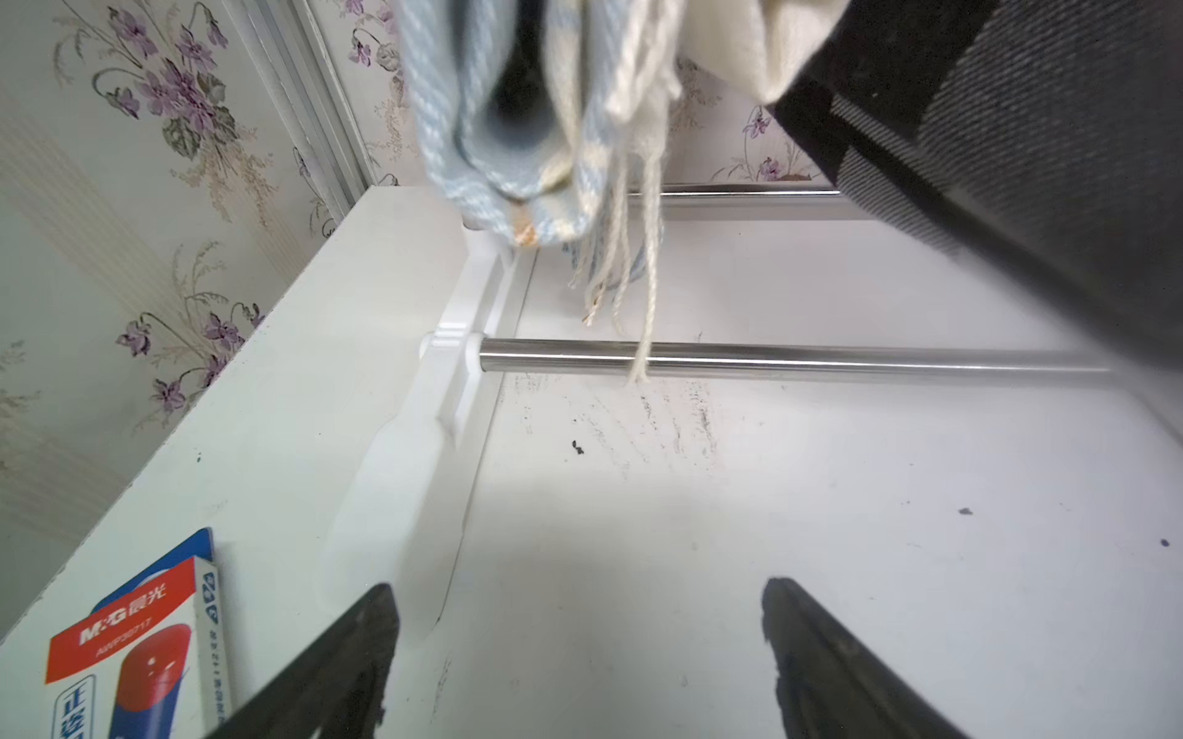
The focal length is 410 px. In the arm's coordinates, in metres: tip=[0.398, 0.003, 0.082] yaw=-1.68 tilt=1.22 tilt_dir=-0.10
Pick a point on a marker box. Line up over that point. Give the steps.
Marker box: at (140, 639)
Going straight down, the gripper lands at: (591, 665)
Gap right in the image ≈ -0.167 m
Gap up in the image ≈ 0.008 m
Image right, in the arm's axes = (cos(yaw), sin(yaw)) = (cos(-1.68), sin(-1.68)) = (-0.109, -0.994)
Image up, in the arm's axes = (-sin(yaw), cos(yaw)) = (0.994, -0.109)
Move = gap right · image right + gap up · image up = -0.167 · (-0.109, -0.994) + 0.008 · (0.994, -0.109) = (0.026, 0.165) m
New position = tip + move = (0.398, 0.003) + (0.026, 0.165) = (0.424, 0.168) m
Length of the move = √(0.026² + 0.165²) = 0.167 m
Lined up before the move (within 0.02 m)? 0.167 ≥ 0.02, so no
